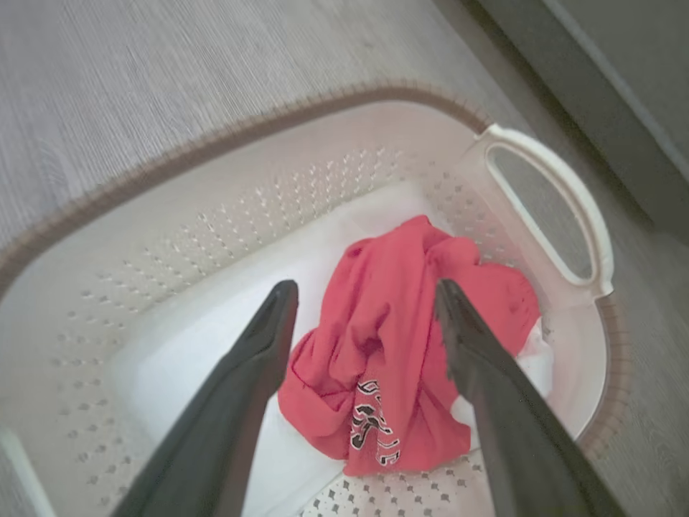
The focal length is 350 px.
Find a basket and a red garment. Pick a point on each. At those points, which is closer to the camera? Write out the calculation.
Basket: pixel (36, 457), depth: about 14.9 cm
Red garment: pixel (367, 393), depth: about 20.6 cm
Comparison: 14.9 < 20.6
Closer to the camera: basket
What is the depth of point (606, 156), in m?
0.352
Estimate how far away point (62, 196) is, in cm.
30.3
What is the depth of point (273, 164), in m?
0.208
